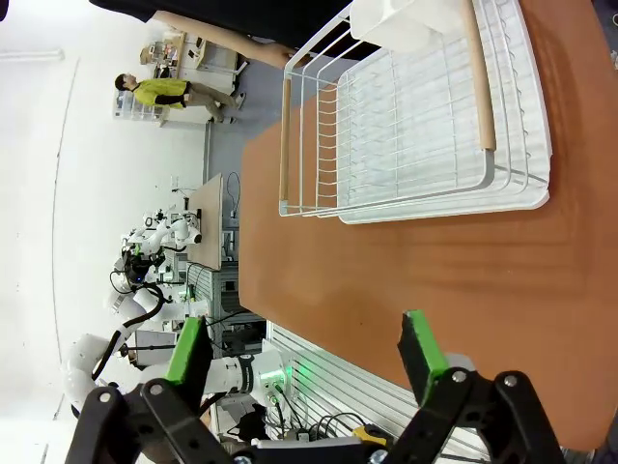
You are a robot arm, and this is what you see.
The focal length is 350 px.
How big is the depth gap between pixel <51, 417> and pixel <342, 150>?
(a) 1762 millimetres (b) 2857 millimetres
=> b
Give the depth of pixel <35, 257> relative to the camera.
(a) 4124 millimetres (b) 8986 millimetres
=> a
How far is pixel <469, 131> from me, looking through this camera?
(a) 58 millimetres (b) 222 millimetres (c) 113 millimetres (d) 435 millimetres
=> d
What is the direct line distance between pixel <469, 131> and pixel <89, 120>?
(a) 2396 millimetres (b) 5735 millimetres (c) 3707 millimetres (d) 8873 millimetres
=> b
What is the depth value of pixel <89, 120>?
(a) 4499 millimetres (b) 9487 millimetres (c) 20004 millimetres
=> a
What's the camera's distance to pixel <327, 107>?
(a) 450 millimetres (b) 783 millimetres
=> b
